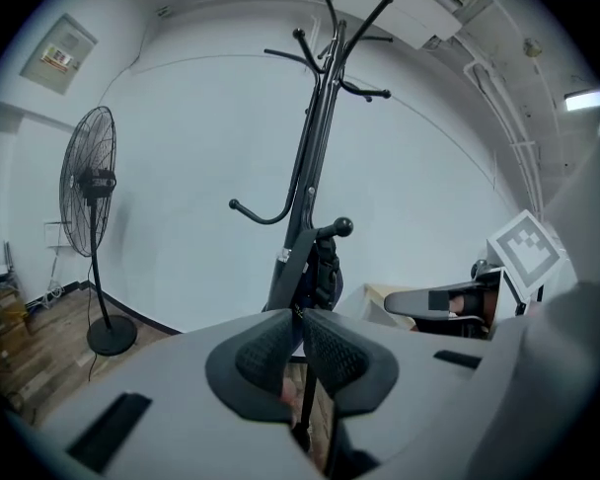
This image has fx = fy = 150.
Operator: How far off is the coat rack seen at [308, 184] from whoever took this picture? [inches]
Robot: The z-distance from the camera to the coat rack seen at [308, 184] is 10.1 in.
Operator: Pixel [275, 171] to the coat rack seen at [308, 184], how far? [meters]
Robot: The 3D distance between pixel [275, 171] and the coat rack seen at [308, 184] comes to 0.649 m.
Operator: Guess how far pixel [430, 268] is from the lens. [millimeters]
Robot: The estimated depth of pixel [430, 268] from the camera is 1112 mm.
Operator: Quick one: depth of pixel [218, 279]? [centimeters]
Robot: The z-distance from the camera to pixel [218, 279] is 88.1 cm.
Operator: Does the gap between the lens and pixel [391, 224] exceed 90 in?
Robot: No.
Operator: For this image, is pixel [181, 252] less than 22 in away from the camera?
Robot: No.
